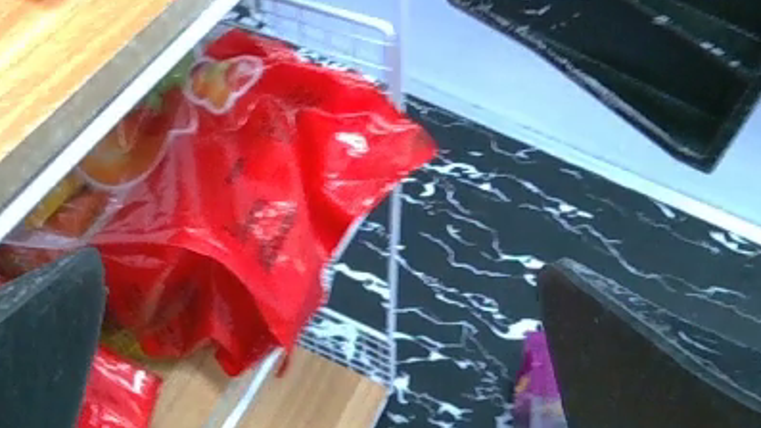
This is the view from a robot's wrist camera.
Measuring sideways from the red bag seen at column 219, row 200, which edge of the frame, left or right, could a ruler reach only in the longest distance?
Right.

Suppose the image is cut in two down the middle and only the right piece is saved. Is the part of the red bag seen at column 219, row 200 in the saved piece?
No.

